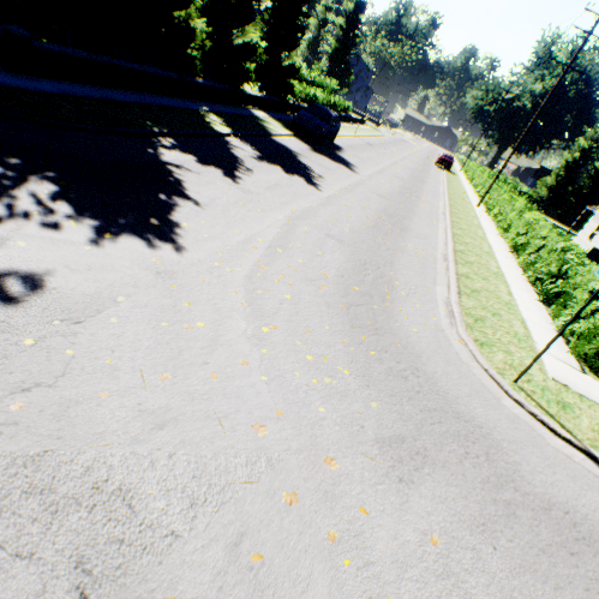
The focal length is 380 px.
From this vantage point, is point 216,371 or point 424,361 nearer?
point 216,371

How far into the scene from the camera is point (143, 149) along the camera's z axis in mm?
9380

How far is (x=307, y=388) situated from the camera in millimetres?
4515

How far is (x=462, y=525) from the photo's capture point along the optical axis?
3.68 metres

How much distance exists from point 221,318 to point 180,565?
2905mm

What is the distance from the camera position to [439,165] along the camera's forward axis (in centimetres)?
4444

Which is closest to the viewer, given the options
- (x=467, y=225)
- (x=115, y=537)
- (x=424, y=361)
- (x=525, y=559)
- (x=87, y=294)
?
(x=115, y=537)

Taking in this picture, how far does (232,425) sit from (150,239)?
3534 mm

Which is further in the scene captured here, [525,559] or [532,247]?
[532,247]

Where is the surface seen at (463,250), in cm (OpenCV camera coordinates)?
(594, -175, 1366)

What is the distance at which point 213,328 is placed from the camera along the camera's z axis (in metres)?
4.79

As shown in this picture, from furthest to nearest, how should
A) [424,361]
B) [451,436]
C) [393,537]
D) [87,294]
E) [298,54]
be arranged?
[298,54] → [424,361] → [451,436] → [87,294] → [393,537]

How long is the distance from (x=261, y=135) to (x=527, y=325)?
503 inches

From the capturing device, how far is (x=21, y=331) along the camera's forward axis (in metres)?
3.69

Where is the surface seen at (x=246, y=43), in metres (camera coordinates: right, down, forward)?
(-2.51, -12.33, 19.23)

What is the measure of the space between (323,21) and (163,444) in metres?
90.8

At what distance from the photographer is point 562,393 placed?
6.93 meters

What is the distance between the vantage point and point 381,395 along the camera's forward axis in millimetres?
4932

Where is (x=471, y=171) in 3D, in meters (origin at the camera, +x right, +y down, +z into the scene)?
(21.45, -15.89, 47.63)

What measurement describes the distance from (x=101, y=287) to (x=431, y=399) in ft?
14.8

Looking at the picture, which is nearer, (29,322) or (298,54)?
(29,322)

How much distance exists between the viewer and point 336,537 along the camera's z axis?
10.2ft

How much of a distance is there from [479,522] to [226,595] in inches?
106
